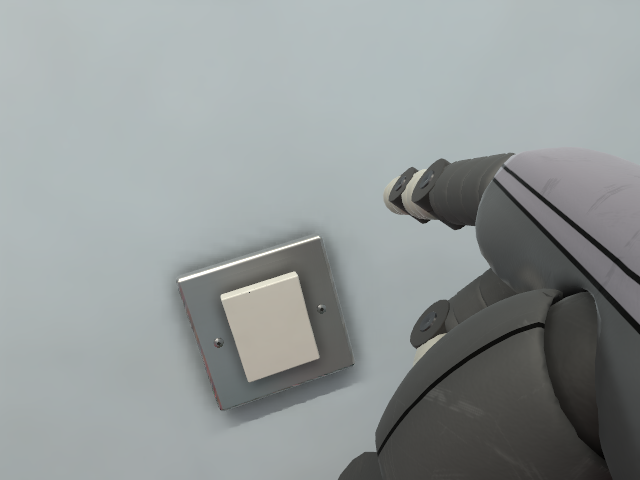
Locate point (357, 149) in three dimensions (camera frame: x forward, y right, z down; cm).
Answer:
(33.2, 2.2, -5.3)

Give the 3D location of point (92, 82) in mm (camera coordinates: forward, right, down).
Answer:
(294, -117, -81)

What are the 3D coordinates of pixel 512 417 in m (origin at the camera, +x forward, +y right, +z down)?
(0.072, 0.024, 0.022)

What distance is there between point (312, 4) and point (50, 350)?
0.782ft

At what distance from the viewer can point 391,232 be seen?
0.347 m

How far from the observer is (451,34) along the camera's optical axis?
33.0 centimetres

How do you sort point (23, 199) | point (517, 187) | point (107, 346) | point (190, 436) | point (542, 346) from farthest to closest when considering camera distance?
point (190, 436) > point (107, 346) > point (23, 199) > point (517, 187) > point (542, 346)

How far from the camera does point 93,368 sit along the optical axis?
1.062 feet

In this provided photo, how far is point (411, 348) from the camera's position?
366 millimetres

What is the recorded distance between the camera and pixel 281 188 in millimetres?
327

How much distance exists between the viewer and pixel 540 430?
70mm

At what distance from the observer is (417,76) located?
331 millimetres

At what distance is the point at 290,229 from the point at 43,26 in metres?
0.164

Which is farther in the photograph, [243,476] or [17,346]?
[243,476]

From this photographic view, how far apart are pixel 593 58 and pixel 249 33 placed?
0.695 ft

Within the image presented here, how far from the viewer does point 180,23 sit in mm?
298

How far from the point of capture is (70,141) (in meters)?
0.297

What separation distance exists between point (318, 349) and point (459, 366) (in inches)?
10.48

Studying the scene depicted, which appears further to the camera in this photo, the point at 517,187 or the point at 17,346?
the point at 17,346

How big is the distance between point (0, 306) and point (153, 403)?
9.9 cm

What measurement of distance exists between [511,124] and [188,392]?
0.253 metres

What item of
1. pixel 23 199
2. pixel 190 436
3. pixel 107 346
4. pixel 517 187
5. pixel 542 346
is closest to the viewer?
pixel 542 346

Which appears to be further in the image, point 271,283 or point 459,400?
point 271,283
